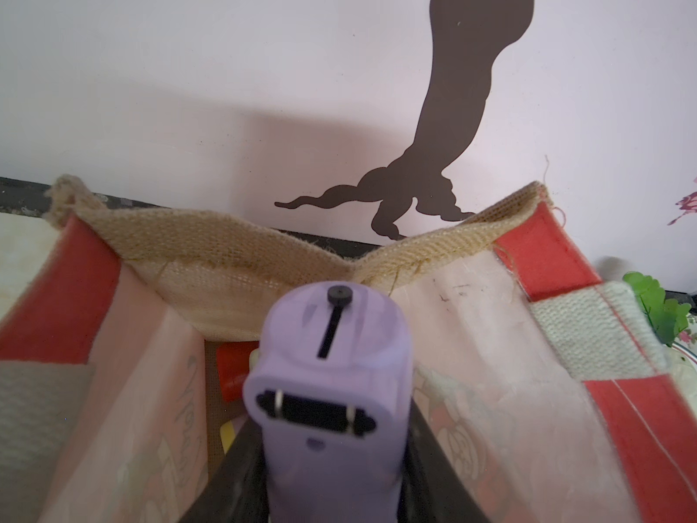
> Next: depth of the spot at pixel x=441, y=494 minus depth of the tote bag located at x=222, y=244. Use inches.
-0.9 inches.
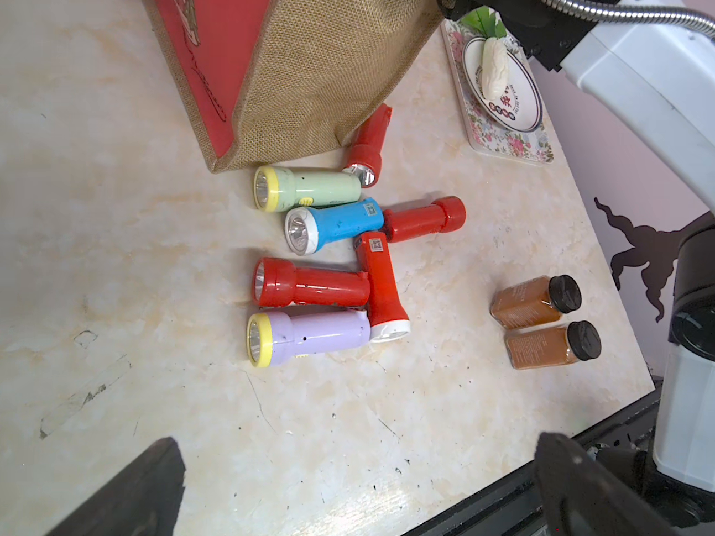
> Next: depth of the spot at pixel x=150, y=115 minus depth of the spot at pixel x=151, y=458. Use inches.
11.2 inches.
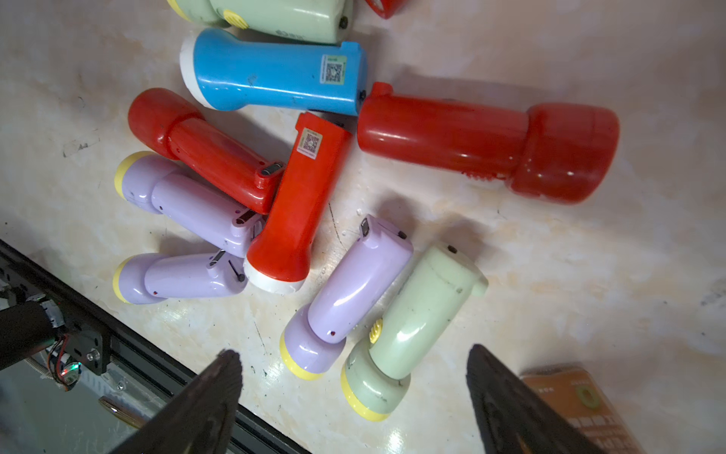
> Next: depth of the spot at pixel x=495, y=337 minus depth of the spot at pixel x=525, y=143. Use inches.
2.3 inches.
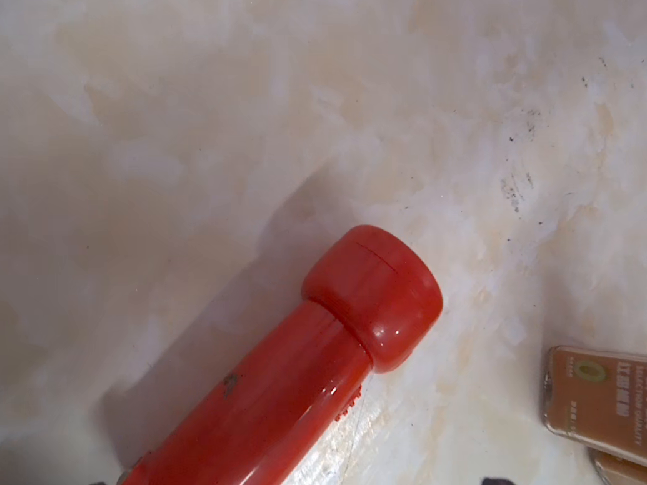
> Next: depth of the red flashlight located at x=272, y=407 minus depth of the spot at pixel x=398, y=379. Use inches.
-2.4 inches.
